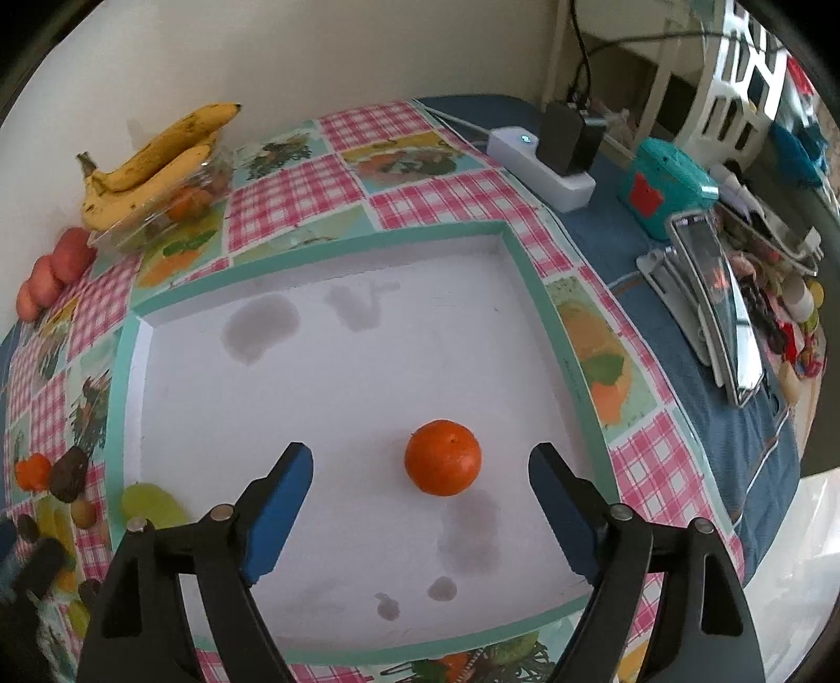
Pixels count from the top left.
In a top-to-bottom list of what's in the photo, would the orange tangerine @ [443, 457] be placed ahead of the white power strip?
no
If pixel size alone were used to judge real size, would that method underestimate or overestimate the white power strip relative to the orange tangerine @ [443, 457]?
underestimate
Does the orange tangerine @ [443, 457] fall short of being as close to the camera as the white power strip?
no
